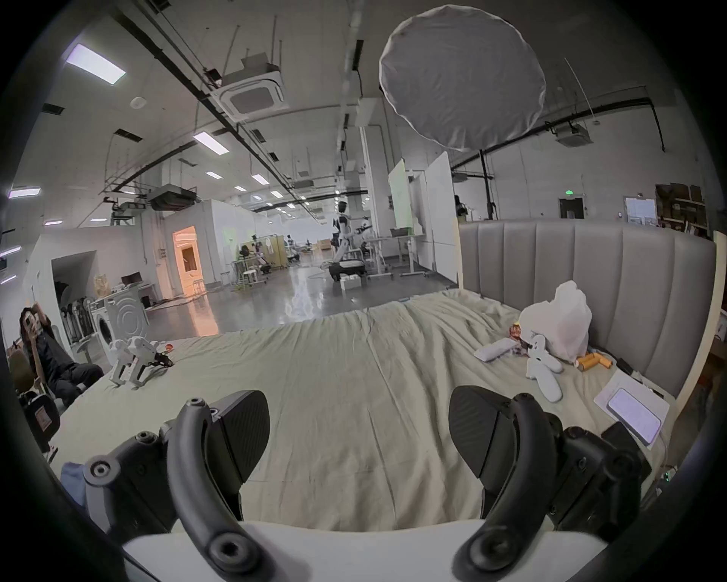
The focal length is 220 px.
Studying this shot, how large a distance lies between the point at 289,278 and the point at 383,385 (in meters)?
5.36

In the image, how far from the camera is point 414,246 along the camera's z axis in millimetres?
4462

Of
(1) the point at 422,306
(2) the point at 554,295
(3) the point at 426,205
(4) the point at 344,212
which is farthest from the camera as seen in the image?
(4) the point at 344,212

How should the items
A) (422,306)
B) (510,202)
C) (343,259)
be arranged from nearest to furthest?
1. (422,306)
2. (343,259)
3. (510,202)

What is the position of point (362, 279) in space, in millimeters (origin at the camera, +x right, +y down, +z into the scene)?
(-30, -209, 3789)

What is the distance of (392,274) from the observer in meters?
3.91

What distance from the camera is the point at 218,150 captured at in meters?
3.35

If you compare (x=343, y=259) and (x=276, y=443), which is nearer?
(x=276, y=443)

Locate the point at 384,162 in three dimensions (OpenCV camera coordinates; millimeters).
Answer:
(558, -3565, 5248)

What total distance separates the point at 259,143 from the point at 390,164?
14.326 feet

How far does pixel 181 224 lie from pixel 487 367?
27.379 feet

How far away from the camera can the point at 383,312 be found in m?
0.95

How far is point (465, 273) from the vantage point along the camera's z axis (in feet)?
3.34

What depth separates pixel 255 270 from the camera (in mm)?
5051

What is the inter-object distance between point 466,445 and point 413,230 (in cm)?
379.5

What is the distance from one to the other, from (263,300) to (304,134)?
218.68 inches

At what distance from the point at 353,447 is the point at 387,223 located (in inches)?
219.72

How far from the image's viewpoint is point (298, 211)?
6.69 m

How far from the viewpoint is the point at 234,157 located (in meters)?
5.12

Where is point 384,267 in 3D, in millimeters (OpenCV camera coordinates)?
(430, -509, 4538)

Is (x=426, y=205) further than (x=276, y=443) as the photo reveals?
Yes

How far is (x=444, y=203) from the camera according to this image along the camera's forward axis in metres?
2.62

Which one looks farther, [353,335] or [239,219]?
[239,219]
